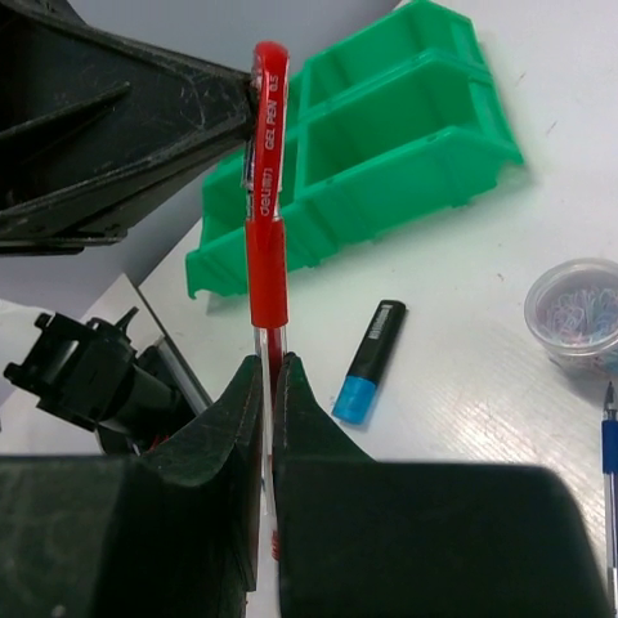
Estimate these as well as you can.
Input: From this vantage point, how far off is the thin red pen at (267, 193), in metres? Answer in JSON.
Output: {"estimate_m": 0.122}
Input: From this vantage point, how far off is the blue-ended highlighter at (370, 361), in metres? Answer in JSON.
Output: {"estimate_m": 0.385}
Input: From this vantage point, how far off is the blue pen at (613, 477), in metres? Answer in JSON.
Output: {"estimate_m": 0.264}
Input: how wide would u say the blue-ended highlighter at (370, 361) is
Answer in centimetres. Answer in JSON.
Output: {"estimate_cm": 2.5}
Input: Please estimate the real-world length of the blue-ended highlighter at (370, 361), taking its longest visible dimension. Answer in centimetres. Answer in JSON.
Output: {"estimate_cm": 10.4}
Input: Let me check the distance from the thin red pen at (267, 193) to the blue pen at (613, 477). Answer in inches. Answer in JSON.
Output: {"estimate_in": 10.0}
